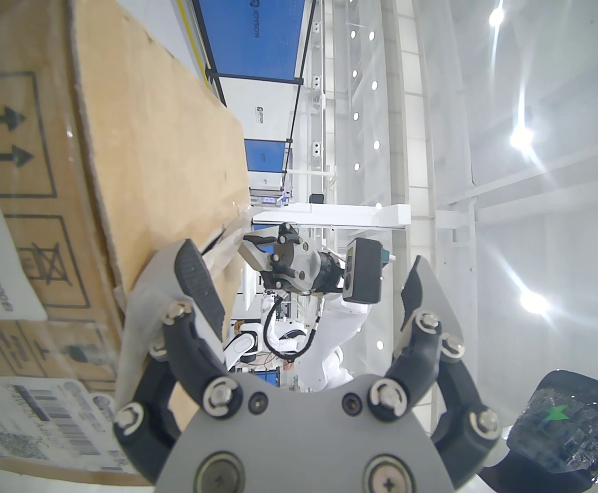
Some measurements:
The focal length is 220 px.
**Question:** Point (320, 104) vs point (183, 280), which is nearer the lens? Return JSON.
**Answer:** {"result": "point (183, 280)"}

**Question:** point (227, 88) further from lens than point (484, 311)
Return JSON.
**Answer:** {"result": false}

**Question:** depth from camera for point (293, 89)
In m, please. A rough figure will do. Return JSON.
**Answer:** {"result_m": 2.7}

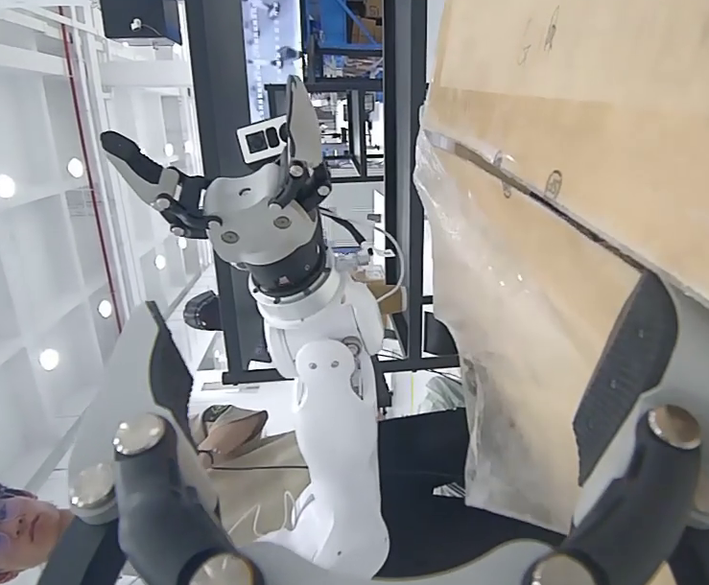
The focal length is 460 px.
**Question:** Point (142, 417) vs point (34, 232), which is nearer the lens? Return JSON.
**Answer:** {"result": "point (142, 417)"}

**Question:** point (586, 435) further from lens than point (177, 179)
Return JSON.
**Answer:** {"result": false}

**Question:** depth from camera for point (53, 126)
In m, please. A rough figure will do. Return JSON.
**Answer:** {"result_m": 5.0}

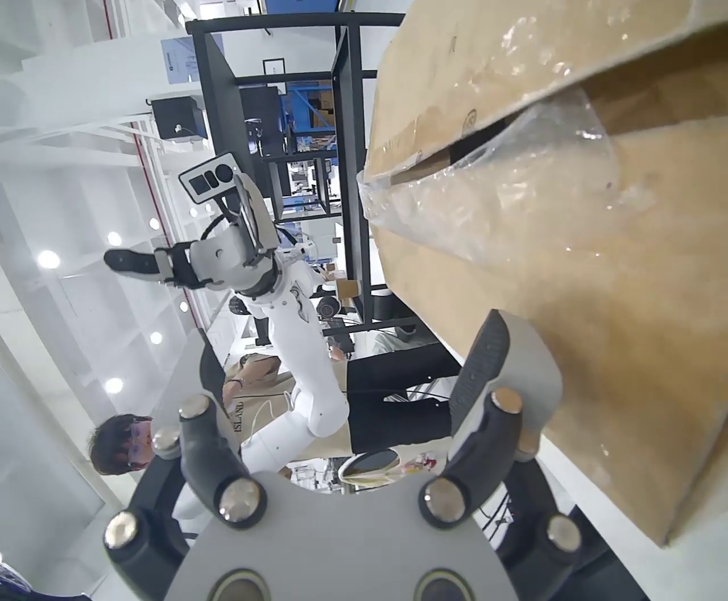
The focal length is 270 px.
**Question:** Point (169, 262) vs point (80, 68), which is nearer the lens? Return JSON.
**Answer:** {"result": "point (169, 262)"}

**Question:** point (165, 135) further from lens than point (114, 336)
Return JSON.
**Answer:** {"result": false}

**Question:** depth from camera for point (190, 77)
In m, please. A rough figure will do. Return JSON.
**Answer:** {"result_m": 3.0}

